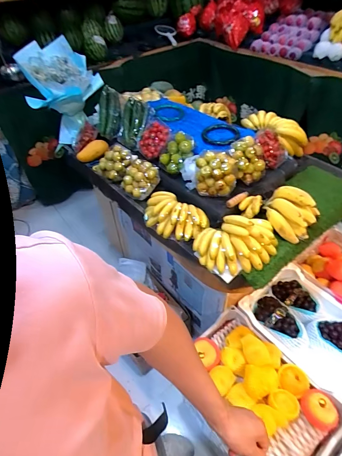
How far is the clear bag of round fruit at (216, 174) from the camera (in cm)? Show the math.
Endpoints: (216, 151), (216, 197)
Real size ≈ 15.9 cm
Apparent size = 197 − 151 = 46 px
Focal length ≈ 290 px
Depth = focal length × real size / apparent size = 290 × 15.9 / 46 = 100.2 cm
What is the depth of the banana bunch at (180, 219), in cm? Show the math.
Endpoints: (150, 196), (208, 227)
Real size ≈ 23.1 cm
Apparent size = √((208 − 150)² + (227 − 196)²) = 66 px
Depth = focal length × real size / apparent size = 290 × 23.1 / 66 = 101.5 cm
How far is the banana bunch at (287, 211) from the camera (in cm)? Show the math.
Endpoints: (265, 201), (307, 238)
Real size ≈ 18.6 cm
Apparent size = √((307 − 265)² + (238 − 201)²) = 56 px
Depth = focal length × real size / apparent size = 290 × 18.6 / 56 = 96.3 cm
